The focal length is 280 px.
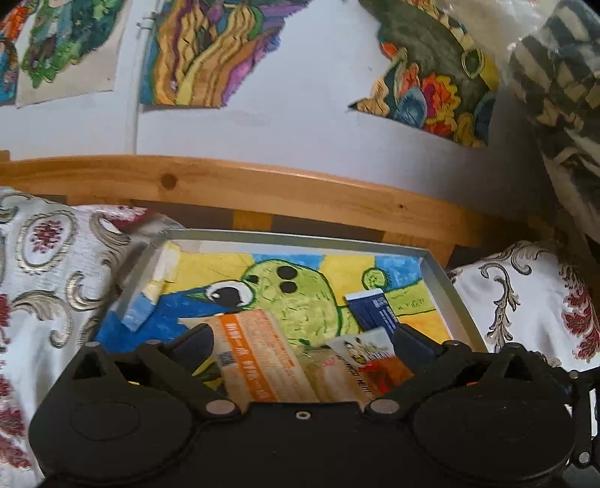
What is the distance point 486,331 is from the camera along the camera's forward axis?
0.25m

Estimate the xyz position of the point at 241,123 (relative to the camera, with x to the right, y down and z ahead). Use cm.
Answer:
(-8.1, -17.5, 32.8)

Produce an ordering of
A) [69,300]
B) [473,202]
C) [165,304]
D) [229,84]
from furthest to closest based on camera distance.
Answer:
1. [473,202]
2. [229,84]
3. [165,304]
4. [69,300]

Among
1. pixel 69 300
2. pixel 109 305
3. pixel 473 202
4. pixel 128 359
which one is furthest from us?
pixel 473 202

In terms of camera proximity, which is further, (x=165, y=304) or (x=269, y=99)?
(x=269, y=99)

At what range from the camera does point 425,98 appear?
0.32 metres

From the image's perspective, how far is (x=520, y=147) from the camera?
0.35m

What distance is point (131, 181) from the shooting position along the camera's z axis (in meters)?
0.28

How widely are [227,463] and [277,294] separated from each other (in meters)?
0.26

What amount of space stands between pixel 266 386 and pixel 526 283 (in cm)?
30.6

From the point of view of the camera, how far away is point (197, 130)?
32.5 cm

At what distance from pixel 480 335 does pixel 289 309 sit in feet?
0.66

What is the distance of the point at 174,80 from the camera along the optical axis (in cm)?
28.5

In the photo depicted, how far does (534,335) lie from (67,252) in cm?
48.1

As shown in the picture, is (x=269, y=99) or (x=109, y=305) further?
(x=269, y=99)

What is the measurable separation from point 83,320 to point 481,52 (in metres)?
0.60

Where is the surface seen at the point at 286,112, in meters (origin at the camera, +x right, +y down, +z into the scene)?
(-0.022, -0.189, 0.326)

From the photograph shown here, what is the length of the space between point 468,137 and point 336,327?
347mm

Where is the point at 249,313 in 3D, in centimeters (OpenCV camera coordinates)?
(-4.2, 4.3, 21.5)

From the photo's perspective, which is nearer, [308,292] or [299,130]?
[308,292]

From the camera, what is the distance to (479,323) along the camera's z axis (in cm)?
26.3

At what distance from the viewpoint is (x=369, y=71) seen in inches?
11.95

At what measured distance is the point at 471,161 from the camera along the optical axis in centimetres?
36.8
